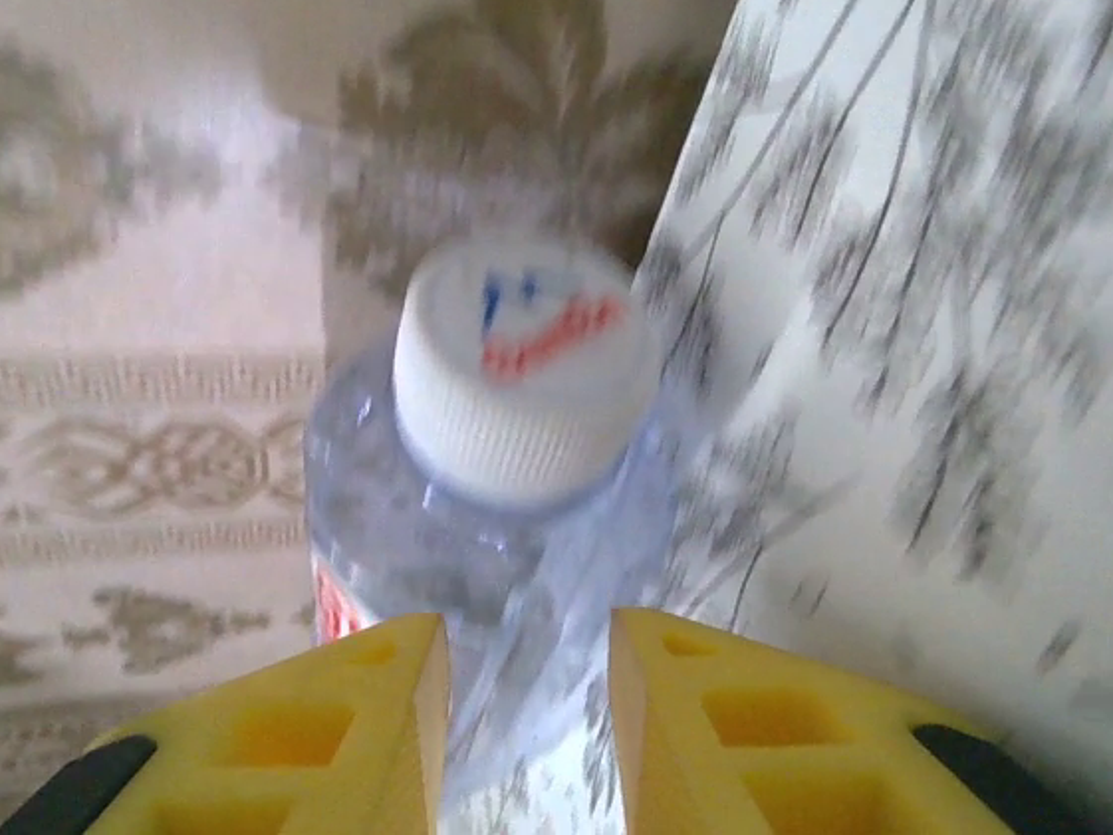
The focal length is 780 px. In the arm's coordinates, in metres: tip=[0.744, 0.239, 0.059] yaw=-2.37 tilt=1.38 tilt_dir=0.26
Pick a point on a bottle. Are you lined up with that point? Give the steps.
Bottle: at (487, 463)
Spot straight below the gripper: (748, 633)
Offset right in the image ≈ 0.006 m (measured in the arm's xy plane; from this camera angle, the point appears left of the landing spot)
Offset up in the image ≈ 0.023 m
Image right, in the arm's axes = (cos(yaw), sin(yaw)) = (cos(-2.37), sin(-2.37)) = (-0.717, -0.697)
Image up, in the arm's axes = (-sin(yaw), cos(yaw)) = (0.697, -0.717)
Move = offset right · image right + offset up · image up = 0.006 · (-0.717, -0.697) + 0.023 · (0.697, -0.717) = (0.012, -0.021) m
New position = tip + move = (0.744, 0.239) + (0.012, -0.021) = (0.756, 0.218) m
Length of the move = √(0.012² + (-0.021)²) = 0.024 m
Lined up (within 0.02 m)? 0.024 ≥ 0.02, so no
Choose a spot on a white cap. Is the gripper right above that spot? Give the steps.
White cap: at (526, 363)
Spot straight below the gripper: (748, 633)
Offset right in the image ≈ 0.009 m (measured in the arm's xy plane; from this camera angle, the point appears left of the landing spot)
Offset up in the image ≈ 0.034 m
Image right, in the arm's axes = (cos(yaw), sin(yaw)) = (cos(-2.37), sin(-2.37)) = (-0.717, -0.697)
Image up, in the arm's axes = (-sin(yaw), cos(yaw)) = (0.697, -0.717)
Move = offset right · image right + offset up · image up = 0.009 · (-0.717, -0.697) + 0.034 · (0.697, -0.717) = (0.017, -0.031) m
New position = tip + move = (0.744, 0.239) + (0.017, -0.031) = (0.761, 0.208) m
Length of the move = √(0.017² + (-0.031)²) = 0.035 m
Lined up (within 0.02 m)? 0.035 ≥ 0.02, so no
